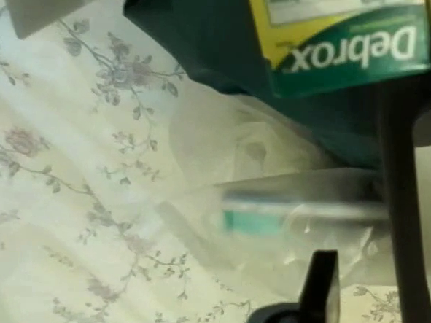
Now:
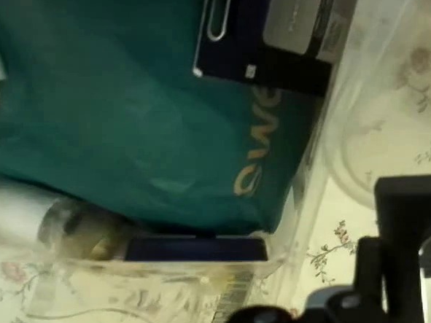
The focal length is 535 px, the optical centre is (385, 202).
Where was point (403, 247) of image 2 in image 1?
moved
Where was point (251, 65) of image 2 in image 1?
out of view
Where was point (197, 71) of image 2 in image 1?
out of view
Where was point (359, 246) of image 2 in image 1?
moved
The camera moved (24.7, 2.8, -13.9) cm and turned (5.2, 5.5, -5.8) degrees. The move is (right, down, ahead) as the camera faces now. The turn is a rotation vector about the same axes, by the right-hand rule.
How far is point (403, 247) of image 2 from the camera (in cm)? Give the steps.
In image 1: it moved, so can't triangulate
Depth ≈ 14.5 cm
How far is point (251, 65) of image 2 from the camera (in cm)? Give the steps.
In image 1: out of view, so can't triangulate
Depth ≈ 34.2 cm
